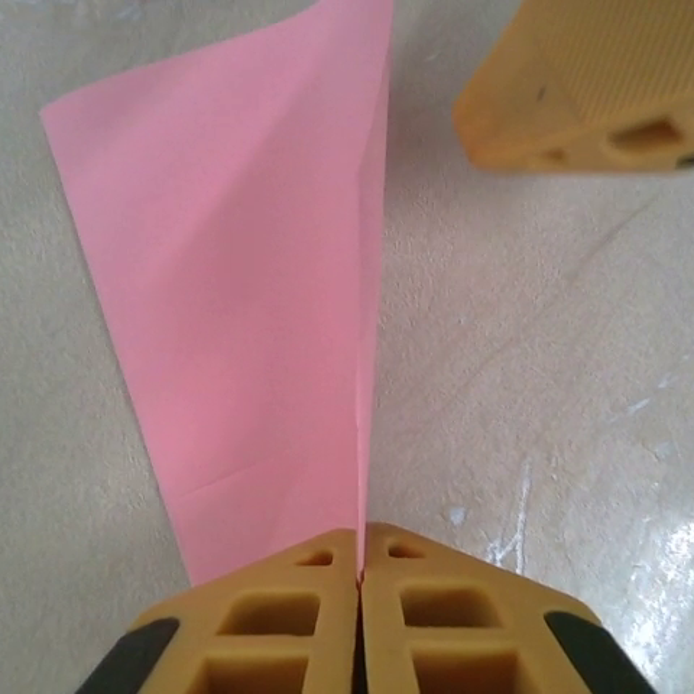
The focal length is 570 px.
hmm, the pink paper near [221, 166]... left of my hand or right? Reply in plain English.
=> The pink paper near [221, 166] is positioned to the gripper's left.
Does the TCP fall short of the pink paper near [221, 166] after 100 mm along its heading?
=> no
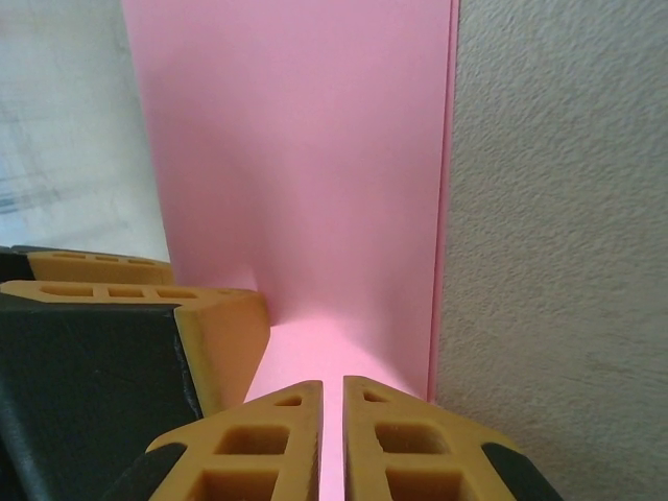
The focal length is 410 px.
Does the TCP fall short of the pink paper near [297, 115] after 40 mm along its heading?
=> no
